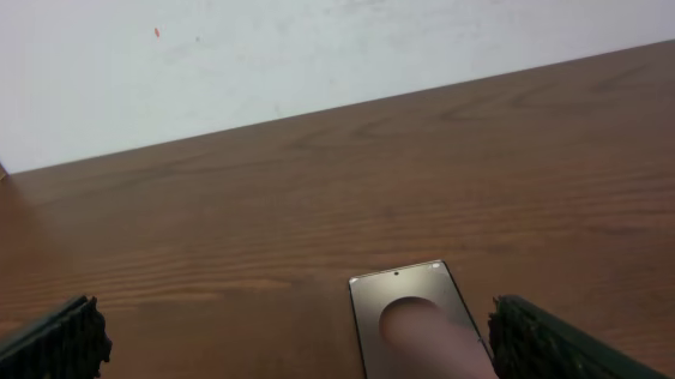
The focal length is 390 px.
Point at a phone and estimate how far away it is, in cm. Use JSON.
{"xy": [423, 348], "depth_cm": 25.2}
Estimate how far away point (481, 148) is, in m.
0.43
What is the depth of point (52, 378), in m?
0.08
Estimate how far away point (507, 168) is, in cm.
39.1
